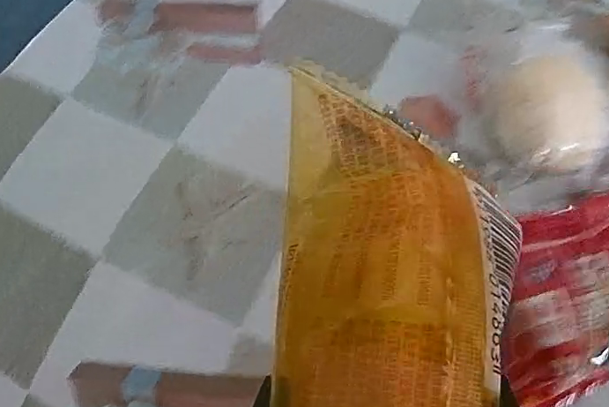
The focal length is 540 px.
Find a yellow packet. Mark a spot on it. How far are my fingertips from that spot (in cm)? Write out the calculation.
Where the fingertips would meet: at (379, 393), depth: about 13.1 cm
Yellow packet: at (399, 252), depth: about 9.9 cm
Ahead = object depth - fingertip depth = 9.9 - 13.1 = -3.2 cm
Right of the fingertips: about 0.4 cm
Down from the fingertips: about -3.5 cm
Total distance = sqrt(ahead^2 + right^2 + down^2) = sqrt((-3.2)^2 + 0.4^2 + (-3.5)^2) = 4.8 cm
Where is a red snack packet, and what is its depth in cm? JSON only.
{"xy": [575, 328], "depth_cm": 17.6}
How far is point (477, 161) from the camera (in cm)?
25.4
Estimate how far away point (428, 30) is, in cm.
28.7
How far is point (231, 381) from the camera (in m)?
0.191
